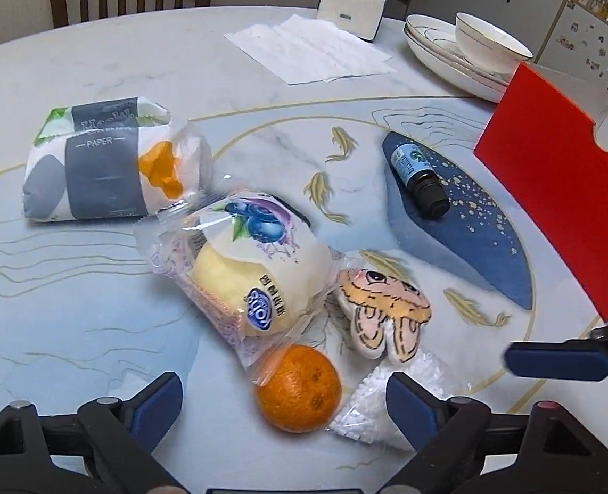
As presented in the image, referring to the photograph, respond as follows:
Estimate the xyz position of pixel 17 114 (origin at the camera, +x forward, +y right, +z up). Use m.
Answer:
(0.270, -0.248, 0.124)

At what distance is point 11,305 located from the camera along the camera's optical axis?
6.59 inches

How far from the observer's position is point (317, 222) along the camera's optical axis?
0.820ft

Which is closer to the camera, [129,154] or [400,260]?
[129,154]

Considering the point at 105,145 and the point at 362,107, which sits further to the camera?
the point at 362,107

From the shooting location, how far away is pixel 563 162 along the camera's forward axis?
0.897 feet

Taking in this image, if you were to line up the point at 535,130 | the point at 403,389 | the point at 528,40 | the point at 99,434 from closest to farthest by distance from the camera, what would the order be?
1. the point at 99,434
2. the point at 403,389
3. the point at 535,130
4. the point at 528,40

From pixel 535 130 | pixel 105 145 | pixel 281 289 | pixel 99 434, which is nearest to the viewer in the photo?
pixel 99 434

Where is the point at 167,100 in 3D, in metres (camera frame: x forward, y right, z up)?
(0.309, -0.113, 0.126)

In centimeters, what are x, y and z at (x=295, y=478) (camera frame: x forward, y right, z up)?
(14.9, -0.3, -9.8)

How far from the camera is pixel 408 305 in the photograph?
0.605 ft

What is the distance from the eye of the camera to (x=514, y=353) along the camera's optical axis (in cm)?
17.1

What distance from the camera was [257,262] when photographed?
161 millimetres

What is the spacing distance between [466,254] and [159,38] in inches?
15.59

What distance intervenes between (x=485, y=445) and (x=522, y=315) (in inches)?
7.26

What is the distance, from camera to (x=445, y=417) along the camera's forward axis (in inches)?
3.93

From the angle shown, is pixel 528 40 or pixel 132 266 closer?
pixel 132 266

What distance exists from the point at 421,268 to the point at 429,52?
1.060 ft

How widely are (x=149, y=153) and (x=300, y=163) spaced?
117 millimetres

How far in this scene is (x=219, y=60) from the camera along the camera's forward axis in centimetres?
37.6

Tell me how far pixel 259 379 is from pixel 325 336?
5.3 cm

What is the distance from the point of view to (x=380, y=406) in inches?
6.28
